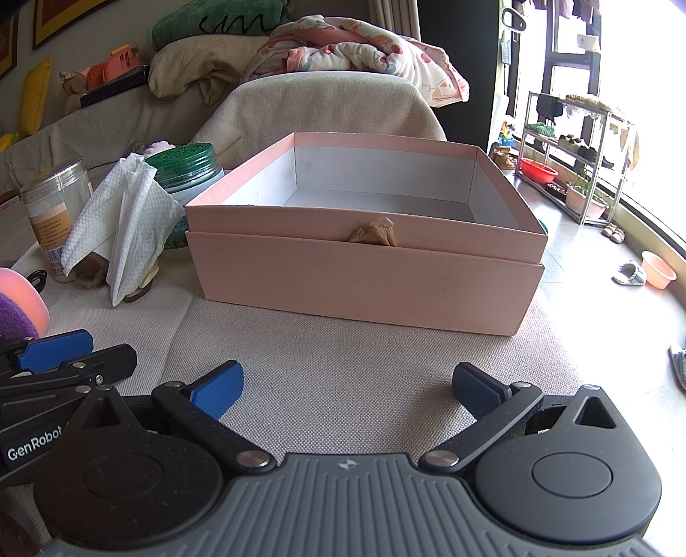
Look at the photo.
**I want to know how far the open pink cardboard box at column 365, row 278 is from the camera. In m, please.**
0.160 m

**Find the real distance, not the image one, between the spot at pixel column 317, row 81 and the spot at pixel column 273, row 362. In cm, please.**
34.2 cm

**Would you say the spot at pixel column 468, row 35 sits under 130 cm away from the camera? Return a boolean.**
True

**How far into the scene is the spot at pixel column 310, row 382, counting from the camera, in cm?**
14.7 cm

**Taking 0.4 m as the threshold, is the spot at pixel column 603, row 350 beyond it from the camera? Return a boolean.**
True

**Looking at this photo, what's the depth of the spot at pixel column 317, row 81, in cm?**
33.4 cm

